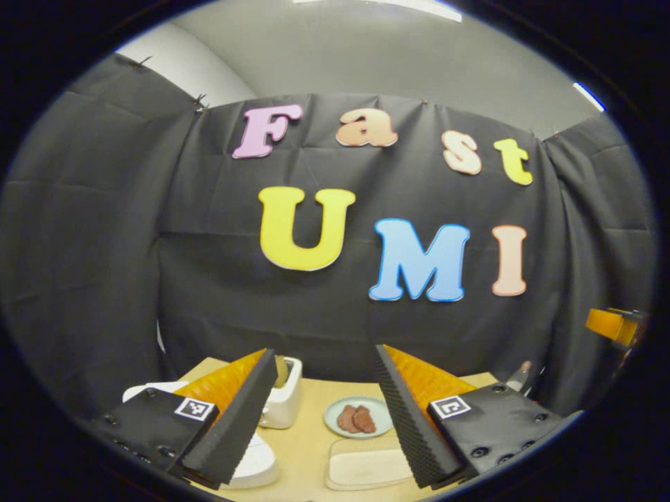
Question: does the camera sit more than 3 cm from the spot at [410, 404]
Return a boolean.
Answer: True

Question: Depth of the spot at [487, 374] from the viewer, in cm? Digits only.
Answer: 58.8

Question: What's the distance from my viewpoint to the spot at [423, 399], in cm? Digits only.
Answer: 6.7

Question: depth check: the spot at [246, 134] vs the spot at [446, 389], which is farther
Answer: spot at [246, 134]

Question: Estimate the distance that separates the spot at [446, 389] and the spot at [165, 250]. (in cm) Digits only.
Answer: 91.3

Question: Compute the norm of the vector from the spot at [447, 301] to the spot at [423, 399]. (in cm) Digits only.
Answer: 65.4

